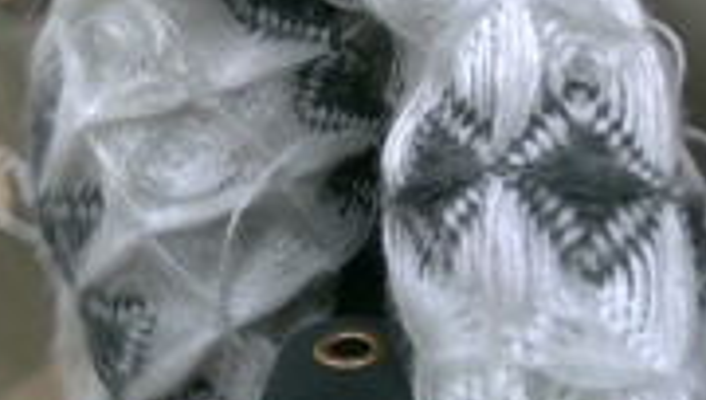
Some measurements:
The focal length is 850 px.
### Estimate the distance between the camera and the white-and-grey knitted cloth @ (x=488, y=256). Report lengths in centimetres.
6.4 cm

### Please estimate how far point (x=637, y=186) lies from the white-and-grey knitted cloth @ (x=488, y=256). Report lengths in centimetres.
1.3 cm

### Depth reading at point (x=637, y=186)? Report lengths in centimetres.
6.5 cm

